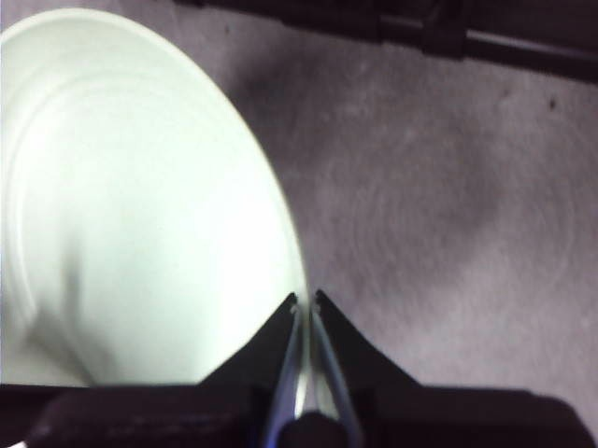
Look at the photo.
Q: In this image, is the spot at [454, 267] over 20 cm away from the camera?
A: yes
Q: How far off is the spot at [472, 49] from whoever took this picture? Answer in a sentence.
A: That's 23.8 cm.
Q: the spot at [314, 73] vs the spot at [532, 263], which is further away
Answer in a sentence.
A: My answer is the spot at [314, 73].
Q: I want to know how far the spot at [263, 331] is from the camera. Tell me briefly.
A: 10.2 cm from the camera.
